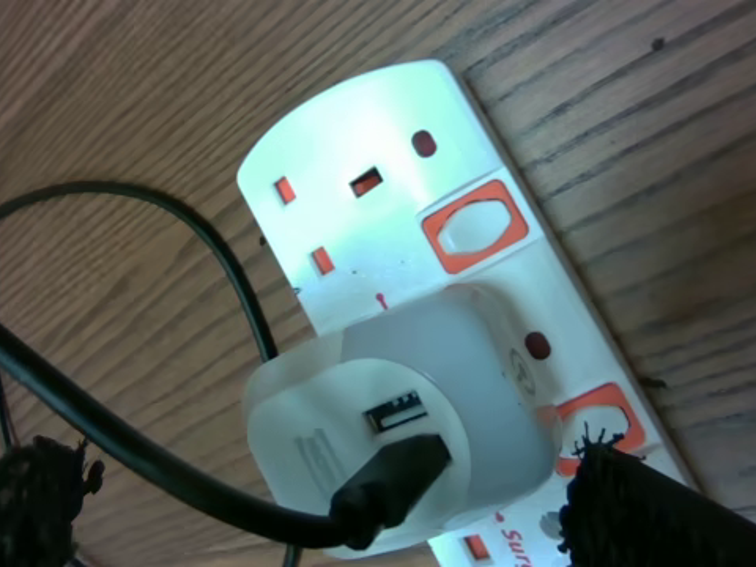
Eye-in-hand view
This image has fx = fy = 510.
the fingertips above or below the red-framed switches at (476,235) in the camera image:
Below.
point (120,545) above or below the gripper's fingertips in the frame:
Below.
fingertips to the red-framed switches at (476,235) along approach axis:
4.4 cm.
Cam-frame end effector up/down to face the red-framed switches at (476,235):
Up.
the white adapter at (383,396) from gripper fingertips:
1.7 cm.
